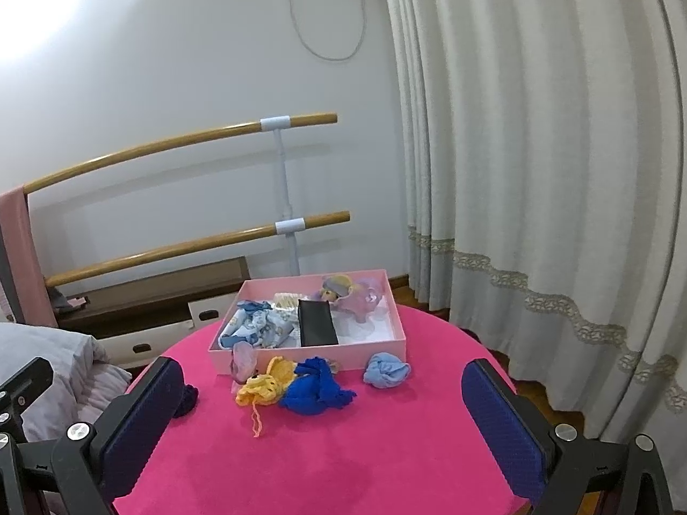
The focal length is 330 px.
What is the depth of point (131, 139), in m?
1.36
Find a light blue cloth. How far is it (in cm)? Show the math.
Location: (385, 370)
Endpoints: (368, 363), (403, 380)
Span in pixels = sqrt((403 - 368)**2 + (380 - 363)**2) = 39 px
True span ~ 5.1 cm
Depth = focal length * true span / span in pixels = 330 * 5.1 / 39 = 43.2 cm
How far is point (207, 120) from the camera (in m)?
1.45
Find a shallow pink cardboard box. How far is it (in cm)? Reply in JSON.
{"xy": [355, 355], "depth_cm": 45.6}
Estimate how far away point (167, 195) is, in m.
1.55
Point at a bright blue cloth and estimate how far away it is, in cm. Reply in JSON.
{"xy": [313, 391], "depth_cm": 38.8}
